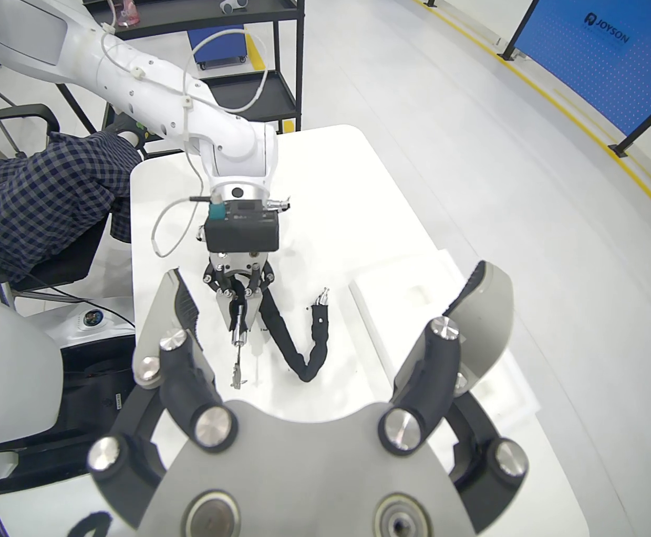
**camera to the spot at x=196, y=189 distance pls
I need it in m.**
0.538

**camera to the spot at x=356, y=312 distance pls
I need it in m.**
0.472

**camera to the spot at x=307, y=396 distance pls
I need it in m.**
0.406

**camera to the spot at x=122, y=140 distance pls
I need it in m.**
0.629

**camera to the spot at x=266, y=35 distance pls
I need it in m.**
1.811

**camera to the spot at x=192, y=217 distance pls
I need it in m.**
0.507

